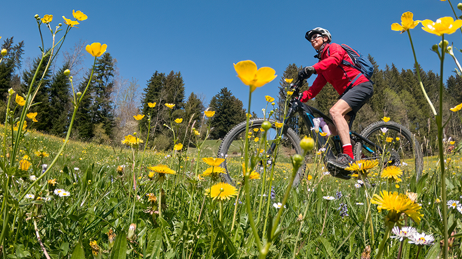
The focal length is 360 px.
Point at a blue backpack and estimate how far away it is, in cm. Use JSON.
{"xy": [359, 63], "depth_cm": 329.3}
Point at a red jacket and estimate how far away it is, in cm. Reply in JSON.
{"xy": [333, 72], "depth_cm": 332.4}
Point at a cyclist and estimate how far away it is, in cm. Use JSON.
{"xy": [341, 84], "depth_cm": 334.0}
